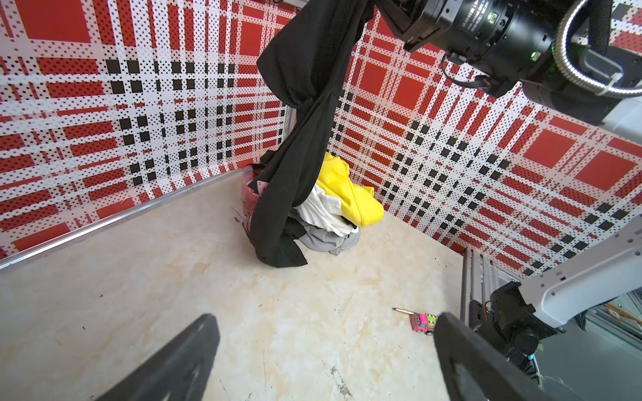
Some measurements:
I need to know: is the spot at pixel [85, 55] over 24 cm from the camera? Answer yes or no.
Yes

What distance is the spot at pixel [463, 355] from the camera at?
7.5 cm.

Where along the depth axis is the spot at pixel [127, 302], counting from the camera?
Close to 37.0 cm.

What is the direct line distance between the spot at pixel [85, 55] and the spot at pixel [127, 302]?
That's roughly 38.0 cm.

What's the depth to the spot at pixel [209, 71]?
Around 54.3 cm.

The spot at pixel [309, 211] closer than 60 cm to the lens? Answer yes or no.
Yes

